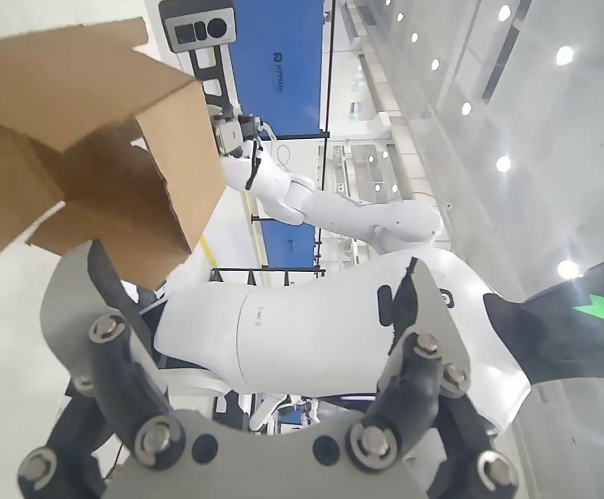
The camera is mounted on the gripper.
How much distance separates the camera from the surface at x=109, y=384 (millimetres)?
63 millimetres.
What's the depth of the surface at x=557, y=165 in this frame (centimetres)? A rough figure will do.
393 centimetres.
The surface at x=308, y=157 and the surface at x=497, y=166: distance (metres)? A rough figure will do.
3.27 metres.
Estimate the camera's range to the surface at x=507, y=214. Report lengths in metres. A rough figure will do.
4.65 metres.
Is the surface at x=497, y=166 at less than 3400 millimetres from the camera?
No.
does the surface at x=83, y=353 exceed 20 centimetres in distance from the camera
No.
